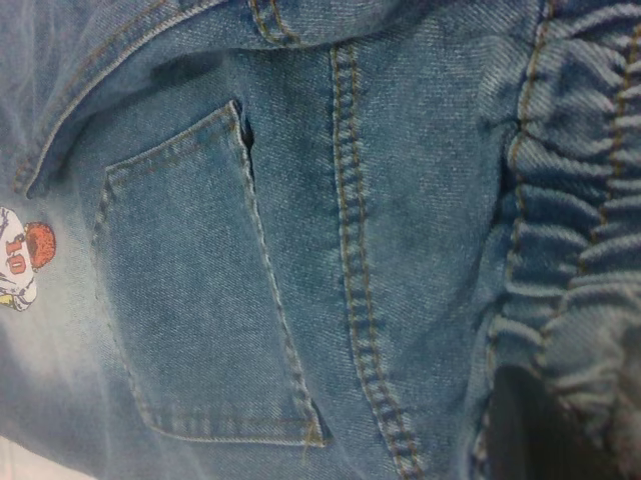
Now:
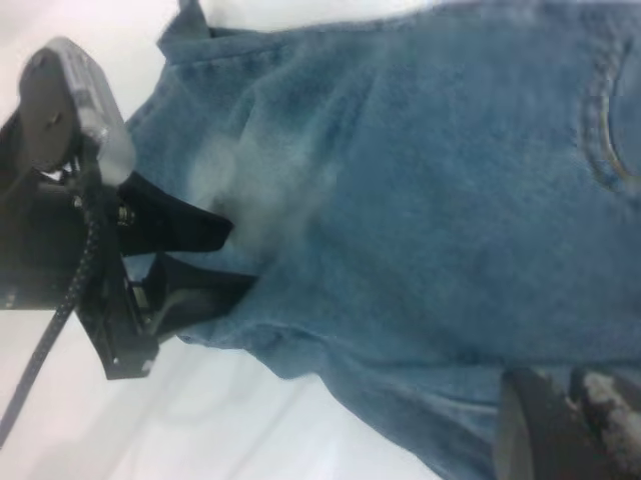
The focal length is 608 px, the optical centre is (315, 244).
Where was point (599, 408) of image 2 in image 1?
on the gripper
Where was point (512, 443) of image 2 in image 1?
on the gripper
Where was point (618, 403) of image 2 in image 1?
on the gripper
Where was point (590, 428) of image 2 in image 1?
on the gripper
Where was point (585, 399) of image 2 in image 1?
on the gripper
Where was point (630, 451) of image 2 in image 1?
on the gripper
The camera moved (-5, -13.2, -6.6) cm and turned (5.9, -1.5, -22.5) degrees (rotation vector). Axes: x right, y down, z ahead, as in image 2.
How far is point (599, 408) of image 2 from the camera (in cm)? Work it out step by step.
Same point in image 1: it moves with the camera, so can't triangulate
Depth by eye ~ 10.8 cm
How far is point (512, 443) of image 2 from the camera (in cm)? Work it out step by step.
Same point in image 1: it moves with the camera, so can't triangulate
Depth by eye ~ 9.7 cm
